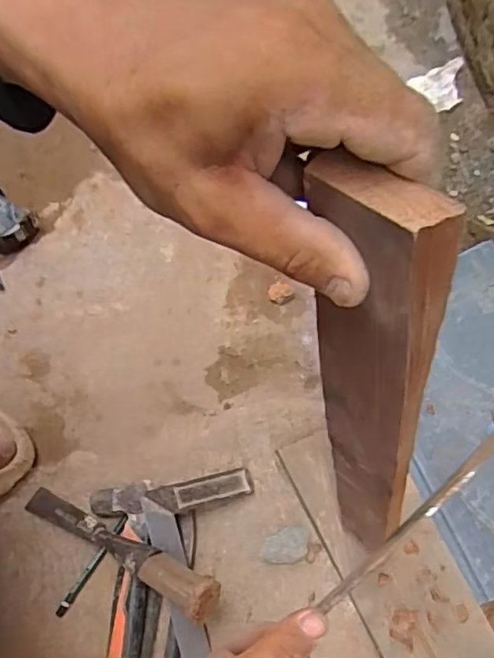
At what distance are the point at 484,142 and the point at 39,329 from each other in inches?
23.39

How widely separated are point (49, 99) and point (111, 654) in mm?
431

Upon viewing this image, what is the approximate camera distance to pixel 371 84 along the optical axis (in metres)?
0.190

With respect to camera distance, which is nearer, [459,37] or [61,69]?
[61,69]

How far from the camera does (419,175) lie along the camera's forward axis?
199 mm

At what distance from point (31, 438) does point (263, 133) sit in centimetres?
52.2

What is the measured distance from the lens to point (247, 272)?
0.709 metres

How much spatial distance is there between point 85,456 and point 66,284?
209 millimetres

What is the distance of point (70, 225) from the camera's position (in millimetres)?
742

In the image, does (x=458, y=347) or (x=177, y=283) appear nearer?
(x=458, y=347)

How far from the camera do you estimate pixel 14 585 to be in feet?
1.756

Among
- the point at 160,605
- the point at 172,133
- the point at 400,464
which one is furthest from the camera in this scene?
the point at 160,605

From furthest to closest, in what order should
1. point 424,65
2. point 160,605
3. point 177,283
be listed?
point 424,65, point 177,283, point 160,605

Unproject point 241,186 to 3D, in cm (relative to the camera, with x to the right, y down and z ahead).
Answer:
(-0.1, -4.6, 21.4)

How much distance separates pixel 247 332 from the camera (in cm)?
67.5

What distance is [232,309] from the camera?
68.8cm

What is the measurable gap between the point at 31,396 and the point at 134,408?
0.117m

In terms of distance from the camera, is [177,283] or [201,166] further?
[177,283]

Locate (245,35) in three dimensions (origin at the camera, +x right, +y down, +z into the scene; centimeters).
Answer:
(0.1, -8.1, 18.9)

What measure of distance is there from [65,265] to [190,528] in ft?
1.149

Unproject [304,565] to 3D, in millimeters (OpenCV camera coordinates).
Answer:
(57, 236, 522)

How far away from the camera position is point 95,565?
535 mm

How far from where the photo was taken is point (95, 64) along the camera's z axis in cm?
21.2
